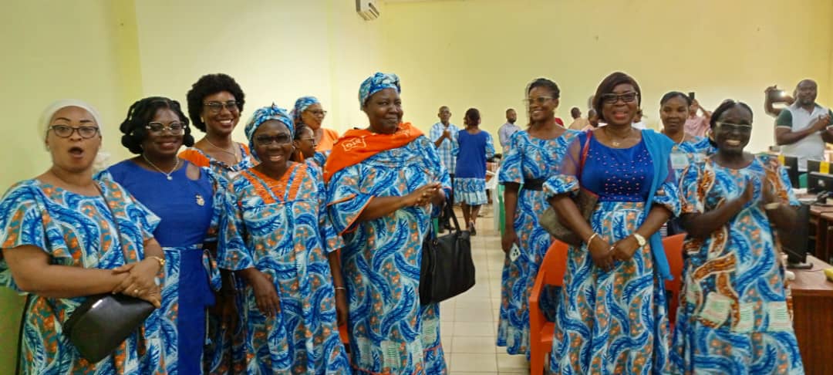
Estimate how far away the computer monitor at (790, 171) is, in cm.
404.3
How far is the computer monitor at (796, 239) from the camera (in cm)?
252.5
